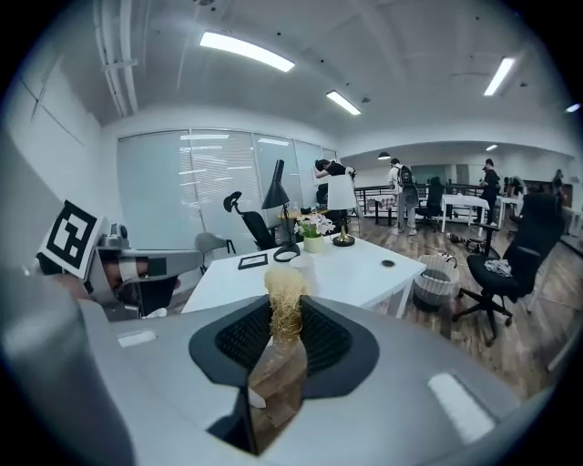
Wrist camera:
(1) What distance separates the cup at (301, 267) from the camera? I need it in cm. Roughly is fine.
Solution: 42
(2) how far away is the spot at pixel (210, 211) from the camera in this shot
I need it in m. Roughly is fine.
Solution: 1.95
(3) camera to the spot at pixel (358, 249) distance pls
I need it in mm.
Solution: 654
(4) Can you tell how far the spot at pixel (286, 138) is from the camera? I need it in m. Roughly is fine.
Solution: 2.77
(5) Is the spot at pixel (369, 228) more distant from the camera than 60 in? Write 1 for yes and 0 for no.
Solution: 1
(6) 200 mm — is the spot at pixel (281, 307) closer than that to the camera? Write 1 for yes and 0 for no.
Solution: 1
